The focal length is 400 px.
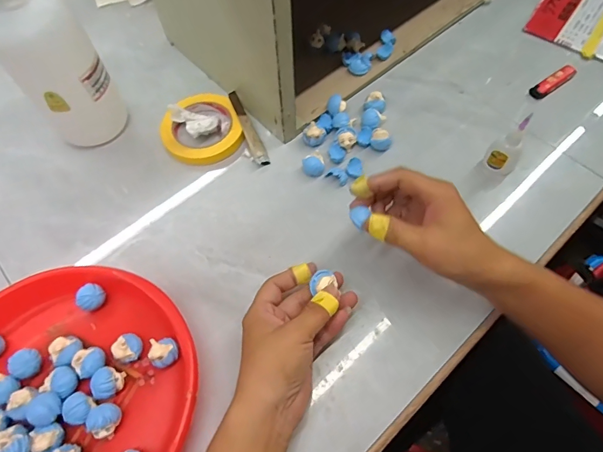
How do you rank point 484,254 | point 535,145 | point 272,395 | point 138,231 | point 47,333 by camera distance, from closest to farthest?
point 272,395 → point 484,254 → point 47,333 → point 138,231 → point 535,145

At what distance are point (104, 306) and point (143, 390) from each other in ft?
0.327

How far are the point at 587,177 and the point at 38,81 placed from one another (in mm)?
653

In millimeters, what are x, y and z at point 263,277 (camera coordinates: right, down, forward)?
(-42, 57, 445)

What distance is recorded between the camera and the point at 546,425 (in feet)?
1.800

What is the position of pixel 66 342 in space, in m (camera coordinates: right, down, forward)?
(-0.228, 0.113, 0.390)

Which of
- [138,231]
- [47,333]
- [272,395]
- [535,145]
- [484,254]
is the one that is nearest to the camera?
[272,395]

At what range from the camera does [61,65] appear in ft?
1.502

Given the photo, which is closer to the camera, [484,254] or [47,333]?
[484,254]

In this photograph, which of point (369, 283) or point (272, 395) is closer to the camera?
point (272, 395)

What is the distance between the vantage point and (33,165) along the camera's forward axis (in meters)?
0.520

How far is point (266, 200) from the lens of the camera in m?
0.497

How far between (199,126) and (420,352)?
375mm

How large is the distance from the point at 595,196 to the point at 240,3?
1.503 ft

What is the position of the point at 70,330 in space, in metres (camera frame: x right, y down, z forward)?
(-0.238, 0.108, 0.415)

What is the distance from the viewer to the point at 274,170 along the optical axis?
0.512 m

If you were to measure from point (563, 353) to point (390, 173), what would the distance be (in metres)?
0.226

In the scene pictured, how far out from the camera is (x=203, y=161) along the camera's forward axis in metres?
0.518

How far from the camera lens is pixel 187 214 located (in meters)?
0.484

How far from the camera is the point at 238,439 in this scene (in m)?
0.303

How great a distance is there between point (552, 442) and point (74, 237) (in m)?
0.670

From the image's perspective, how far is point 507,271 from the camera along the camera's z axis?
351 mm
